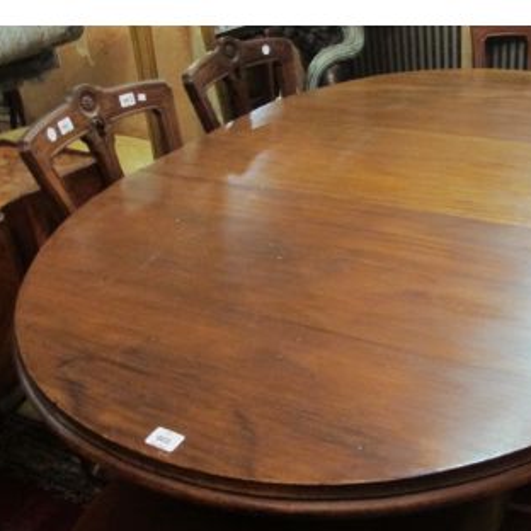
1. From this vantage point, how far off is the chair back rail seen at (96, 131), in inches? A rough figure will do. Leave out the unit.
75
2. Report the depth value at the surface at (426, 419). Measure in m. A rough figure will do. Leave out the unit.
1.21
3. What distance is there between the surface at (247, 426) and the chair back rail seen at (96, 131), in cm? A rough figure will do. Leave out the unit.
94
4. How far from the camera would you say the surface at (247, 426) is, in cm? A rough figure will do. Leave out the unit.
121
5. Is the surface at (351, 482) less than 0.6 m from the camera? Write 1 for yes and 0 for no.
0
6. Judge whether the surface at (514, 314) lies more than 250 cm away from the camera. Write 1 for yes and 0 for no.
0
